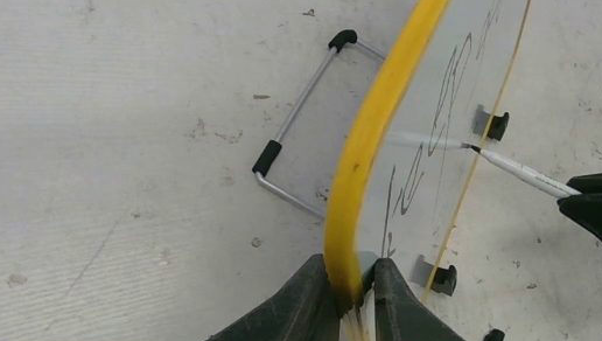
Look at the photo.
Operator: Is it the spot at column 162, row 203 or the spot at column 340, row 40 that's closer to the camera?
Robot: the spot at column 162, row 203
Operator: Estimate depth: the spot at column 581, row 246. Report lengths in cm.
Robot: 44.6 centimeters
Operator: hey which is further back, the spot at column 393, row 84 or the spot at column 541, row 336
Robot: the spot at column 541, row 336
